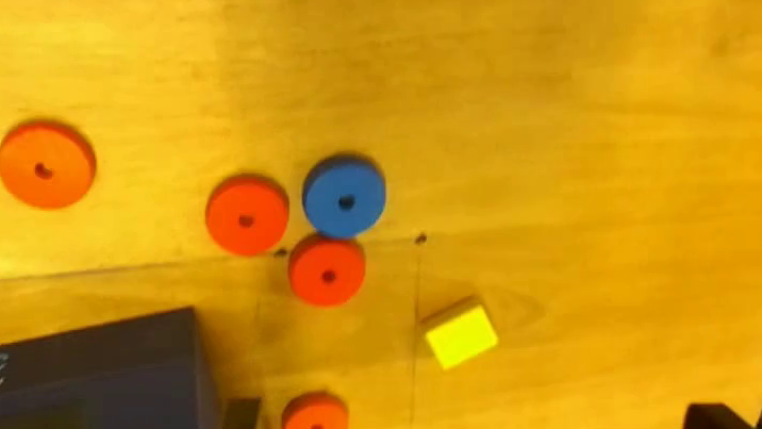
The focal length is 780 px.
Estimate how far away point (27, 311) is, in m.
0.367
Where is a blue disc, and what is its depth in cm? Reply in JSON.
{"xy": [345, 198], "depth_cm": 35.5}
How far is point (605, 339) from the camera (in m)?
0.434
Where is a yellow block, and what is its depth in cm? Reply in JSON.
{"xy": [460, 333], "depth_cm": 40.3}
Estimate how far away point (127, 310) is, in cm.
37.5
